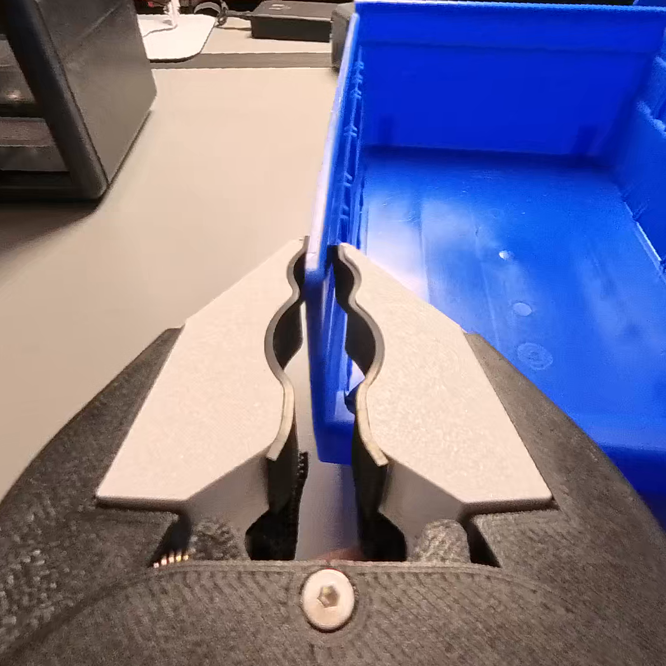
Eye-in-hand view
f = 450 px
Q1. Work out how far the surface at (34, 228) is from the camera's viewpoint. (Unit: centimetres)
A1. approximately 29.1 cm

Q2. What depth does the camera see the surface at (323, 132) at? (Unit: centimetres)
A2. approximately 37.7 cm

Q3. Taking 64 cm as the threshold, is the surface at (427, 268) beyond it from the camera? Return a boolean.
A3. false

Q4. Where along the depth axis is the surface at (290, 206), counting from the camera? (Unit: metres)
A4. approximately 0.308 m

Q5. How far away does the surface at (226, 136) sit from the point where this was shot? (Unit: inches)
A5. approximately 14.6 in

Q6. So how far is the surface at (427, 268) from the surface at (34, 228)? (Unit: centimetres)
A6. approximately 25.7 cm

